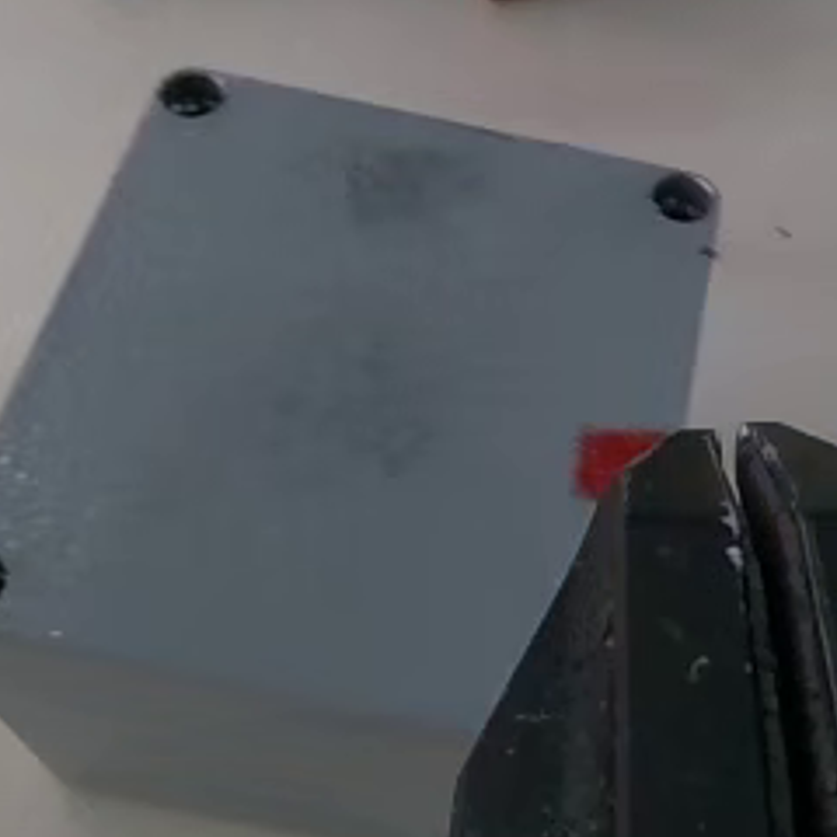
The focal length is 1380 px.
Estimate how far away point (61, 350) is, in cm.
13.7
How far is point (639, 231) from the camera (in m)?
0.15
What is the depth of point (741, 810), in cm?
6.1
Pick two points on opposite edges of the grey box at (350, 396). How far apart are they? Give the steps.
True size ≈ 8.5 cm
Edges: (153, 802), (480, 131)
Size in the image = √((480 − 153)² + (802 − 131)²) = 746 px
